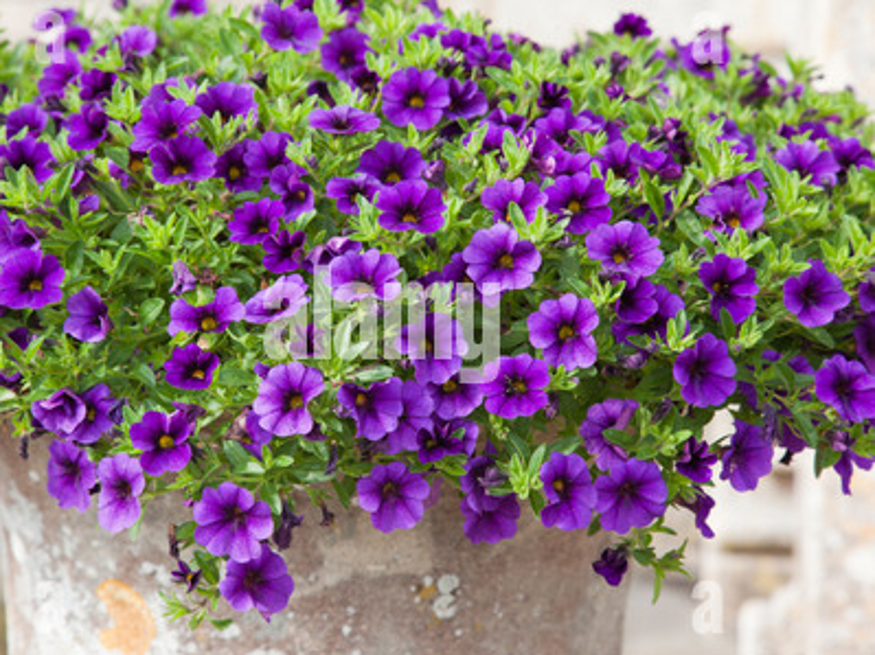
Does the calibrachoa flower near 231,522 lie beyond 81 cm of the camera? (Y/N) N
Tell me the distance between the camera and the weathered stone planter near 327,596. Roughly 71.0 cm
the depth at the purple flower near 119,493? Roughly 65.0 cm
Depth estimate for the point at 676,461, please. Roughly 65.5 cm
Estimate how far from the lens the point at 216,99 is. Roughly 68.9 cm
What's the z-distance of the point at 218,104 from the camera? Roughly 69.0 cm
